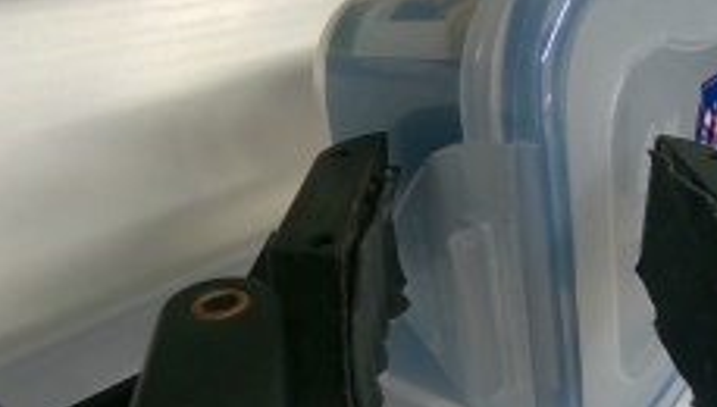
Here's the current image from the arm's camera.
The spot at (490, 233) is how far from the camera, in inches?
3.6 inches
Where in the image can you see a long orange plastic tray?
There isn't a long orange plastic tray in this view.
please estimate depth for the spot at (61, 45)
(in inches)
6.5 inches
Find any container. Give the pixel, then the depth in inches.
(640, 108), 3.9 inches
